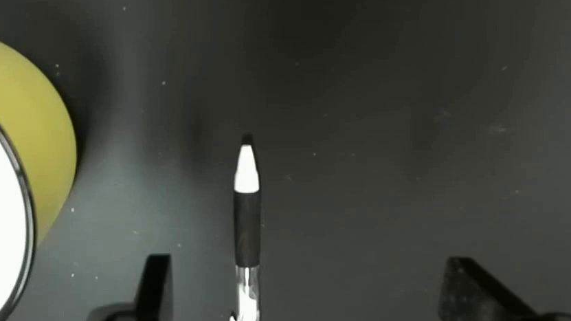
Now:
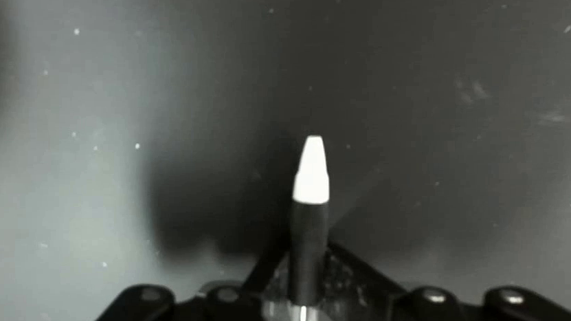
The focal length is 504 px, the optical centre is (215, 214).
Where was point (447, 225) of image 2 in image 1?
[426, 207]
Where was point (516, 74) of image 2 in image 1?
[470, 99]
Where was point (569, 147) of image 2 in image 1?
[511, 149]
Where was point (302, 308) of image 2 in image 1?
on the gripper
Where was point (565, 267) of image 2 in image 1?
[514, 236]
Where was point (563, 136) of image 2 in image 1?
[506, 141]
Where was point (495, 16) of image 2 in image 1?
[452, 61]
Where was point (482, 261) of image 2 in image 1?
[453, 233]
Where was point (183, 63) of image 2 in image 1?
[238, 101]
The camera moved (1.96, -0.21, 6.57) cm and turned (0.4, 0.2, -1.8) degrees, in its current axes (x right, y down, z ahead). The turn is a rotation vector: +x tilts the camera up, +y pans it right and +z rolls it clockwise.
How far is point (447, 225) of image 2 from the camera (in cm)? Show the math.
Same point in image 1: (426, 207)
Lens distortion: small
With the camera's turn undone = (426, 207) rotated by (-0.4, -0.2, 1.8) degrees = (424, 217)
Disparity in x = 424 - 447 = -23 px
Pixels from centre = 424 - 215 = 209 px
Depth = (focal length × move right - pixels from centre × move ahead) / disparity = (504 × 1.96 - 209 × 6.57) / (-23) = (987.84 - 1373.13) / (-23) = -385.29 / (-23) = 16.8 cm
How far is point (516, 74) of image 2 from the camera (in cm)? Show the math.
Same point in image 1: (470, 99)
Lens distortion: small
With the camera's turn undone = (470, 99) rotated by (-0.4, -0.2, 1.8) degrees = (471, 111)
Disparity in x = 471 - 516 = -45 px
Pixels from centre = 471 - 215 = 256 px
Depth = (focal length × move right - pixels from centre × move ahead) / disparity = (504 × 1.96 - 256 × 6.57) / (-45) = (987.84 - 1681.92) / (-45) = -694.08 / (-45) = 15.4 cm
